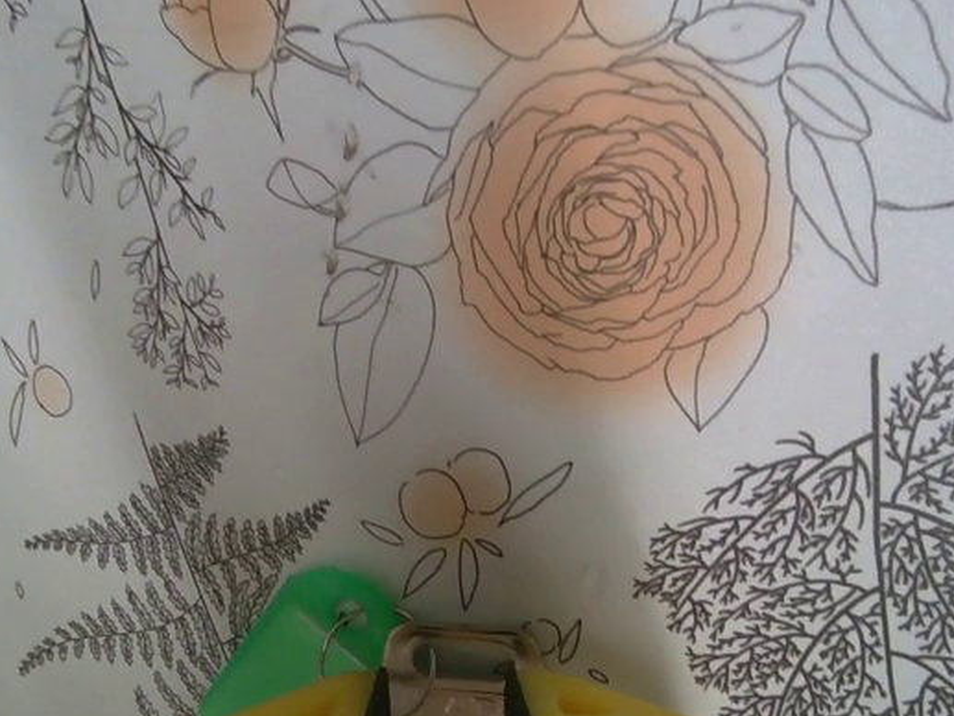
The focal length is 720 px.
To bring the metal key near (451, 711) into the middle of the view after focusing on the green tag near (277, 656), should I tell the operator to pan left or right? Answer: right
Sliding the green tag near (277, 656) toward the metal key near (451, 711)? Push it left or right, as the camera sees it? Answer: right
